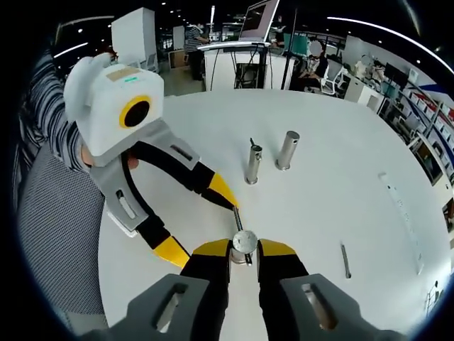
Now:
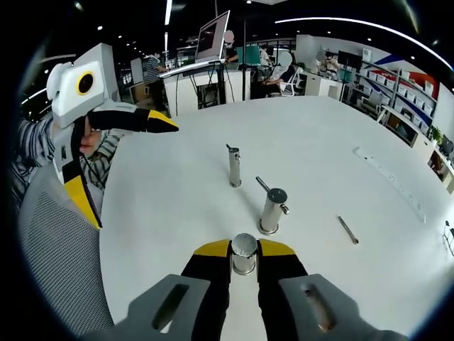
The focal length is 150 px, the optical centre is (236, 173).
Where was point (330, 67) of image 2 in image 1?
[375, 76]
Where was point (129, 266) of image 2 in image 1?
[128, 239]
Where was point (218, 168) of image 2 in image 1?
[238, 158]
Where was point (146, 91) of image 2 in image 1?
[185, 59]
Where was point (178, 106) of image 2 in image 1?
[214, 79]
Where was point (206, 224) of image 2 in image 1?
[211, 217]
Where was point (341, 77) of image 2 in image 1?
[384, 89]
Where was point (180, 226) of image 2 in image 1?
[185, 212]
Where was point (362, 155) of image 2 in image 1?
[386, 182]
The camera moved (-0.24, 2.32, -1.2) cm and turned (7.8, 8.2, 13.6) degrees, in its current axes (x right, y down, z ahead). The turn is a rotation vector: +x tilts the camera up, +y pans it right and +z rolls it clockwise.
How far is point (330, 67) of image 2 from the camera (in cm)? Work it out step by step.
Match in image 1: (375, 76)
Lens distortion: too large to triangulate
Depth by eye ≈ 270.0 cm
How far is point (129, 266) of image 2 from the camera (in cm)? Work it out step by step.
Match in image 1: (128, 239)
Lens distortion: too large to triangulate
Depth by eye ≈ 12.8 cm
